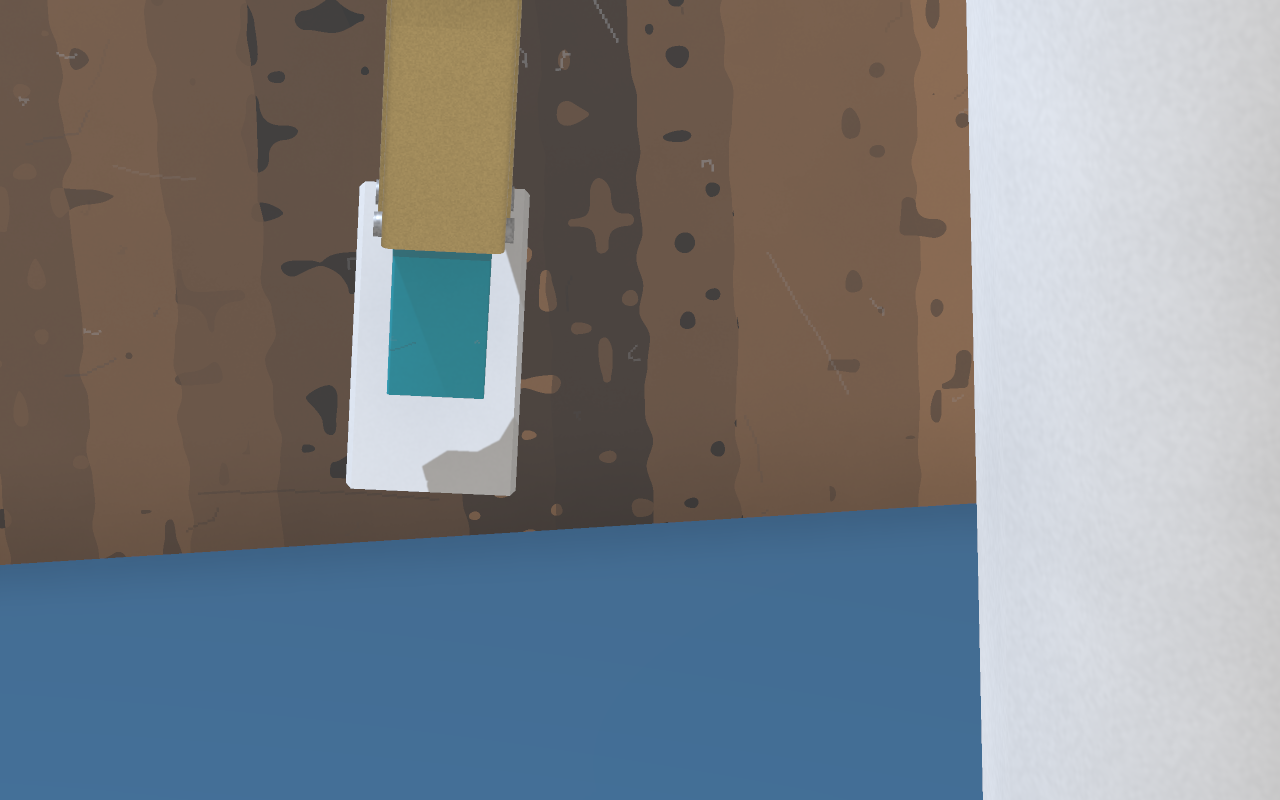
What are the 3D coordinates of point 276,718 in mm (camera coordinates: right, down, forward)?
(-102, 89, 1179)

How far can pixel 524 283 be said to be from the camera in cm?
79.4

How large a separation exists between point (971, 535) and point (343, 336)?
20.1cm

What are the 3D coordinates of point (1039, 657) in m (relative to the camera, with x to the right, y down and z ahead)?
(0.033, 0.021, 0.342)

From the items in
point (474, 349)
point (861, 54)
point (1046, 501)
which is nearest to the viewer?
point (1046, 501)

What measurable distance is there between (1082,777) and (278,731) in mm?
844

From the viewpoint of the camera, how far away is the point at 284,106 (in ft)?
4.085

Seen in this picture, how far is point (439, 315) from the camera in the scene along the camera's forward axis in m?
0.769

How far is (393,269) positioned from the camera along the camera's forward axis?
764 millimetres

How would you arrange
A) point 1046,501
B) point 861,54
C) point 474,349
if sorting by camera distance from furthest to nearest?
point 861,54 > point 474,349 > point 1046,501

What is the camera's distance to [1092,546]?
0.333m

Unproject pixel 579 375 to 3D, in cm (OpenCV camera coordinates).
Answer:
(-1.8, -0.7, 128.3)

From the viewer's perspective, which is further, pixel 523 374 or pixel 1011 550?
pixel 523 374

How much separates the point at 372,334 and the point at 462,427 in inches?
0.96

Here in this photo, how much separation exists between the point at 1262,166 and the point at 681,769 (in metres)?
0.835

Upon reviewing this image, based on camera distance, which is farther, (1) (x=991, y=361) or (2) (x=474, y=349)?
(2) (x=474, y=349)

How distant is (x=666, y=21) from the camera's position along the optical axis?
1.245m

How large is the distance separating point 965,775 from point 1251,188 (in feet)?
2.706

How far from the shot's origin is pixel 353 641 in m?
1.226

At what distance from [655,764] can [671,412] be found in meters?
0.175

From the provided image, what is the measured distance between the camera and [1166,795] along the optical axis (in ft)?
1.096

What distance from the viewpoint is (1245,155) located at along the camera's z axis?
0.313 m
